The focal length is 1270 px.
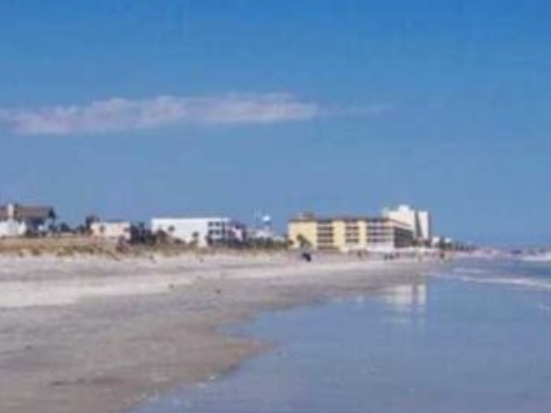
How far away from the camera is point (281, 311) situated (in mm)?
32192

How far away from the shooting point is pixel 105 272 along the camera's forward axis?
60.1m

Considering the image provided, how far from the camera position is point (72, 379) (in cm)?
1467

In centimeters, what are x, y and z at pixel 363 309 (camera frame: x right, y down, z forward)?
(233, 270, 3334)

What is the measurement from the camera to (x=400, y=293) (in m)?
44.2

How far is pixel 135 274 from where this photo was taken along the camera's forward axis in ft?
197

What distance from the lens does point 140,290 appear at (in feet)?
134

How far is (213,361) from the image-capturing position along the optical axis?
17.6 metres

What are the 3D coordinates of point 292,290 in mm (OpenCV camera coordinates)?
(620, 2993, 45635)

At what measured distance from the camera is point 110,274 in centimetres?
5809

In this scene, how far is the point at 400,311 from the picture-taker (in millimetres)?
32309

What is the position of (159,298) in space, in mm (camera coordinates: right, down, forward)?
(-3183, 2557, 35572)
